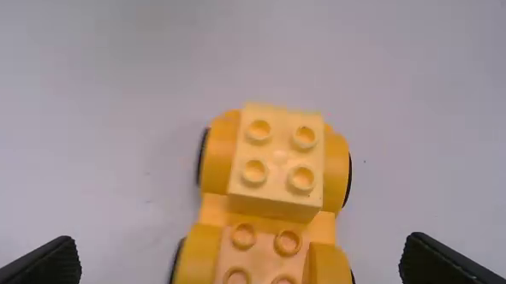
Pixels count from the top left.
Question: What is the remaining forward travel for the fingers to reach the pale yellow block at (276, 154)?
(A) 0.016 meters (B) 0.032 meters (C) 0.007 meters
Answer: B

Question: left or right for the pale yellow block at (276, 154)
(A) left (B) right
Answer: B

Question: From the hand camera, give the pale yellow block at (276, 154)'s vertical offset from the gripper centerline.
Answer: 0.014 meters up

